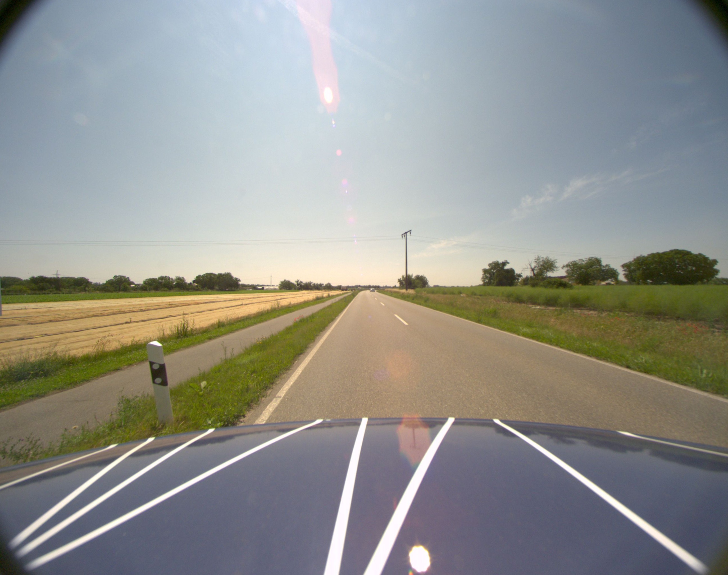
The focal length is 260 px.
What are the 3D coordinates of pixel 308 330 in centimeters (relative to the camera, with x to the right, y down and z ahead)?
(-219, 153, 979)

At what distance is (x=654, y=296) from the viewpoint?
15.6 meters

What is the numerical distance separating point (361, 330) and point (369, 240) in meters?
38.9

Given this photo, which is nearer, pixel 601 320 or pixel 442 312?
pixel 601 320

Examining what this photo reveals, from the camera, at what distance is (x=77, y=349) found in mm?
10769

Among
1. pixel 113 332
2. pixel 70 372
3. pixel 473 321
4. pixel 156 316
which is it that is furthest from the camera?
pixel 156 316

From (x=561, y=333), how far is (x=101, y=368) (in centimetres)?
1443

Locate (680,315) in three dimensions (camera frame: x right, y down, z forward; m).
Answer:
(15.38, 1.22, 12.48)

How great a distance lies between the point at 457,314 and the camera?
48.8 feet

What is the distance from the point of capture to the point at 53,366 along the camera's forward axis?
6128mm

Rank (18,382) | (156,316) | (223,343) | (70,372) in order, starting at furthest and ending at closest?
1. (156,316)
2. (223,343)
3. (70,372)
4. (18,382)

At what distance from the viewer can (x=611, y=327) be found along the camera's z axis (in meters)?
9.31

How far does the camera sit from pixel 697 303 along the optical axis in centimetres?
1196

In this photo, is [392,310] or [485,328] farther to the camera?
[392,310]

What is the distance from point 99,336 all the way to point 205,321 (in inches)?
218

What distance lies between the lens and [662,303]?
13903mm

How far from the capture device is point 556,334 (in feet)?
29.6

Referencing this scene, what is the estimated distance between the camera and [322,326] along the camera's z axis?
10.2 m

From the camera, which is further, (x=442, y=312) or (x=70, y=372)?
(x=442, y=312)

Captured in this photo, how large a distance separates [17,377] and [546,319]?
663 inches

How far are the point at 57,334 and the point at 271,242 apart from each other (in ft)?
93.5

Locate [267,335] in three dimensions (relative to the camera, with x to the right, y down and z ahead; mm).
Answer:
(-4518, 2070, 11829)

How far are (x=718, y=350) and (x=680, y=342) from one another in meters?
1.27
